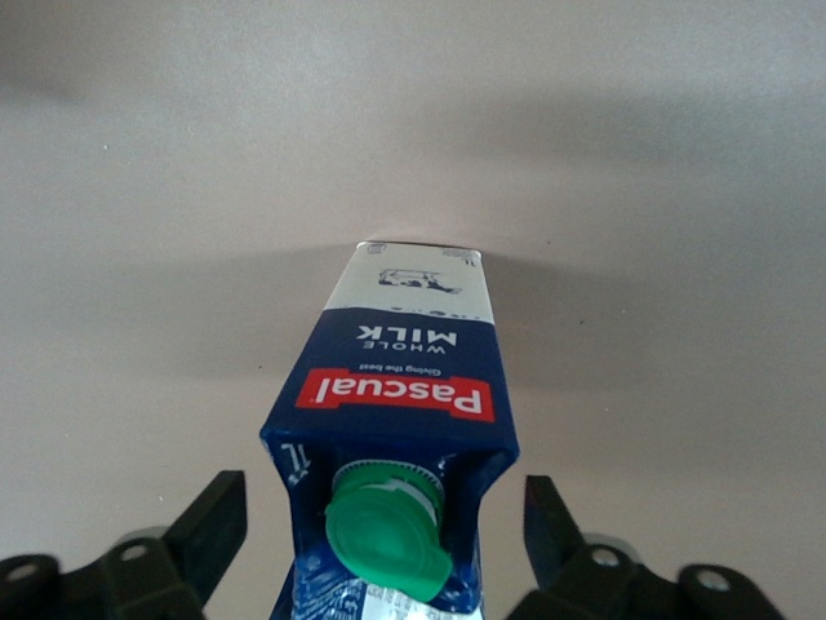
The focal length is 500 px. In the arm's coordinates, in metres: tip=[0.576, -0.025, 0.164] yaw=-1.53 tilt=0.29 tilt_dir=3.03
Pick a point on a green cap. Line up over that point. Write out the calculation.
Green cap: pixel (386, 530)
Going straight down, the gripper lands at: (385, 504)
Gap right in the image ≈ 0.005 m
Gap up in the image ≈ 0.023 m (measured in the arm's xy plane; from this camera angle, the point appears below the landing spot)
Image right, in the arm's axes = (cos(yaw), sin(yaw)) = (cos(-1.53), sin(-1.53)) = (0.041, -0.999)
Image up, in the arm's axes = (-sin(yaw), cos(yaw)) = (0.999, 0.041)
Move = gap right × image right + gap up × image up = 0.005 × (0.041, -0.999) + 0.023 × (0.999, 0.041) = (0.023, -0.004) m
New position = tip + move = (0.576, -0.025) + (0.023, -0.004) = (0.599, -0.029) m
Length of the move = √(0.023² + (-0.004)²) = 0.023 m
Already lined up (within 0.02 m)? 0.023 ≥ 0.02, so no
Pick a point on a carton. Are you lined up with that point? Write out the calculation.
Carton: pixel (402, 375)
Going straight down, the gripper lands at: (385, 504)
Gap right in the image ≈ 0.007 m
Gap up in the image ≈ 0.042 m
Image right, in the arm's axes = (cos(yaw), sin(yaw)) = (cos(-1.53), sin(-1.53)) = (0.041, -0.999)
Image up, in the arm's axes = (-sin(yaw), cos(yaw)) = (0.999, 0.041)
Move = gap right × image right + gap up × image up = 0.007 × (0.041, -0.999) + 0.042 × (0.999, 0.041) = (0.042, -0.005) m
New position = tip + move = (0.576, -0.025) + (0.042, -0.005) = (0.618, -0.030) m
Length of the move = √(0.042² + (-0.005)²) = 0.042 m
Lined up (within 0.02 m)? 0.042 ≥ 0.02, so no
